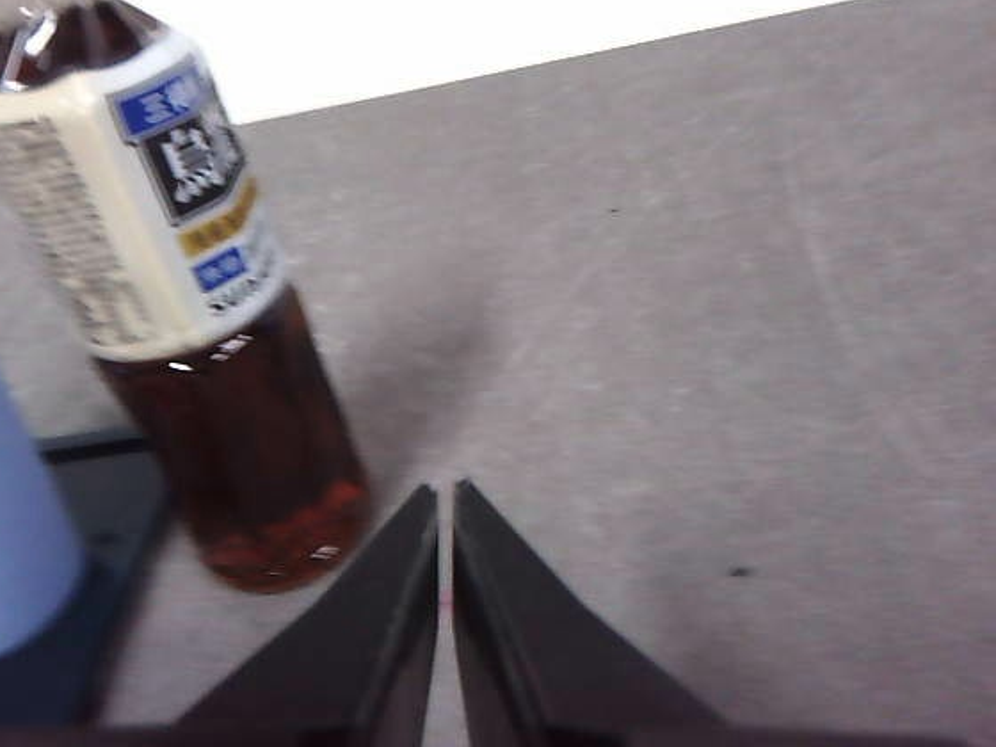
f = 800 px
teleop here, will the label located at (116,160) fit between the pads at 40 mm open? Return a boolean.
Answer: False
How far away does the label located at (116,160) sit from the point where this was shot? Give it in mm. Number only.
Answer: 196
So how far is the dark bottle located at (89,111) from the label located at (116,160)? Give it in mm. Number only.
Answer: 13
